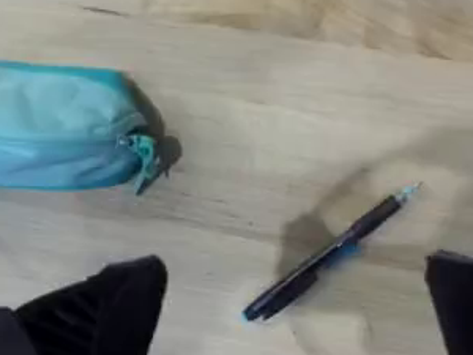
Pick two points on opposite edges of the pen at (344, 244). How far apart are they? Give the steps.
Real span ≈ 14.1 cm
Edges: (248, 319), (417, 189)
Span in the image = √((417 - 248)² + (319 - 189)²) = 213 px
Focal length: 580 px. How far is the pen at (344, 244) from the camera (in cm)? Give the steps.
Depth = focal length × real span / span in the image = 580 × 14.1 / 213 = 38.4 cm
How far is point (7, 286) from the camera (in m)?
0.426
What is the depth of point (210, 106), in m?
0.391
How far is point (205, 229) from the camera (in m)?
0.398
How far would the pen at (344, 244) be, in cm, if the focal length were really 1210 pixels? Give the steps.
Depth = focal length × real span / span in the image = 1210 × 14.1 / 213 = 80.1 cm
